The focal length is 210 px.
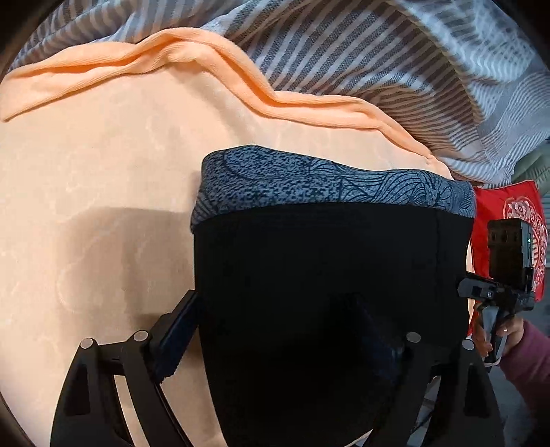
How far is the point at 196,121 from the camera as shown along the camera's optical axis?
0.439 ft

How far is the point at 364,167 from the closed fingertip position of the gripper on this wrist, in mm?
154

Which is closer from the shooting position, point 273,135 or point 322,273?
point 322,273

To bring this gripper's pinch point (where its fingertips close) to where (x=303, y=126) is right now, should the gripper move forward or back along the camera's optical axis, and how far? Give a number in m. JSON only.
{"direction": "forward", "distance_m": 0.050}

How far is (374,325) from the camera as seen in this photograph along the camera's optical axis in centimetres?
7.6

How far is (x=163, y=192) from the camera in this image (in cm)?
12.0

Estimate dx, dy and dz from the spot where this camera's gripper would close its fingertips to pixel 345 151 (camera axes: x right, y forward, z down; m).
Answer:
(0.071, 0.063, -0.115)

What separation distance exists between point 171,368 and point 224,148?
0.464ft

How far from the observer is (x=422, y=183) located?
0.378 ft

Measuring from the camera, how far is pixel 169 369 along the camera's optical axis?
0.064 meters

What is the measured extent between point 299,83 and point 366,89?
0.242 feet

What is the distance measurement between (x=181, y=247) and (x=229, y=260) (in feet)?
0.158

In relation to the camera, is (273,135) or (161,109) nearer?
(161,109)

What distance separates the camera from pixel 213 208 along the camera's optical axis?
0.096 meters

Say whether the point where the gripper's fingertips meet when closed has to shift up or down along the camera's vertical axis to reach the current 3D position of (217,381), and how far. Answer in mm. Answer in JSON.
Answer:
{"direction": "down", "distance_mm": 44}

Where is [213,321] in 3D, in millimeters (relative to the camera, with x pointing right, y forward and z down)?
(-29, 93, 43)

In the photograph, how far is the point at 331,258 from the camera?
101 mm

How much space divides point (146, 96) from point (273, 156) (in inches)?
4.50

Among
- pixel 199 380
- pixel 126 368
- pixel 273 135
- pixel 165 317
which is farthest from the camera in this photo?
pixel 273 135

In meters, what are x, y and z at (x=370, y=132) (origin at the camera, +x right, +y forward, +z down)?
(0.112, 0.210, -0.116)

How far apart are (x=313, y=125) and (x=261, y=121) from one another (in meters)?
0.055

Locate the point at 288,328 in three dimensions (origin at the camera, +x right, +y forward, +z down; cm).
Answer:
(0.6, 9.2, 4.5)

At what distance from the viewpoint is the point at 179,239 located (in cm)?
12.4

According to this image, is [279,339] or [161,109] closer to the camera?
[279,339]

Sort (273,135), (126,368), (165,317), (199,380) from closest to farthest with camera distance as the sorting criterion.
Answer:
(126,368) → (165,317) → (199,380) → (273,135)

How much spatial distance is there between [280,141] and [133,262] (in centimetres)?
14.3

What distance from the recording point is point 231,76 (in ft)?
0.429
